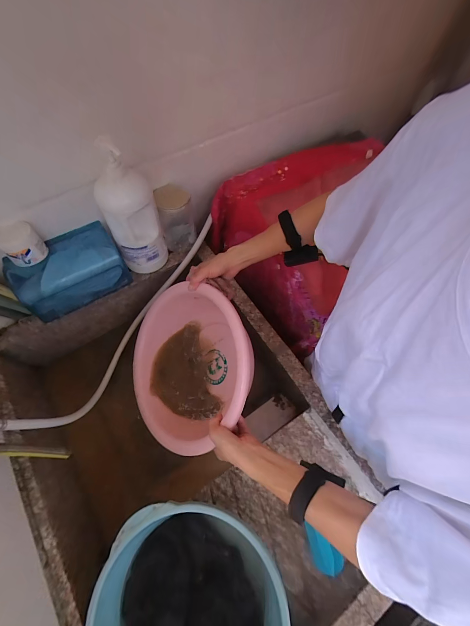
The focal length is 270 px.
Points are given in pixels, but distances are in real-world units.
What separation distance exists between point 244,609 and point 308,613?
0.128 m

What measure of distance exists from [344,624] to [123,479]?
0.521 meters

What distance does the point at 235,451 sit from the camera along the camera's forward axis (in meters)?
0.416

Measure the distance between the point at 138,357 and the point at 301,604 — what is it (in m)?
0.584

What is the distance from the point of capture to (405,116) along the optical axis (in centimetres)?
103.0

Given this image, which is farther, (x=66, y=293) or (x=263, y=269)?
(x=263, y=269)

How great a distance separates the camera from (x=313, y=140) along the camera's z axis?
91.3 centimetres

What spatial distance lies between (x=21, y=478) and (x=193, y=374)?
368mm

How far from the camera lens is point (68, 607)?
0.422 m

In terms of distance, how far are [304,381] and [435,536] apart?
0.368 metres

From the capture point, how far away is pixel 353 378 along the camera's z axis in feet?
1.068

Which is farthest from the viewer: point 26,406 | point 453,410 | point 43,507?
point 26,406

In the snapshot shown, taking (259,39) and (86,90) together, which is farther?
(86,90)

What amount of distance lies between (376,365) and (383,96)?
104.0cm

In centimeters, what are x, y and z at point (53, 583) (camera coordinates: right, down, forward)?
(-29.3, 43.6, 43.3)

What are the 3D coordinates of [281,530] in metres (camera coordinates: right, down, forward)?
(0.092, 0.429, 0.528)

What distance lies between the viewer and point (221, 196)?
0.738m

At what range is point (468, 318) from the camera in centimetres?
17.5

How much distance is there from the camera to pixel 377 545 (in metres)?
0.287

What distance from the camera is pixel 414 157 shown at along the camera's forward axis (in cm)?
24.4

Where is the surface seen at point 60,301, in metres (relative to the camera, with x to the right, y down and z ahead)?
(-0.382, -0.025, 0.587)

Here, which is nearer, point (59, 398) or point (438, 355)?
point (438, 355)

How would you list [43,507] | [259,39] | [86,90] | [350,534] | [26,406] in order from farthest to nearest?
[26,406], [86,90], [43,507], [259,39], [350,534]
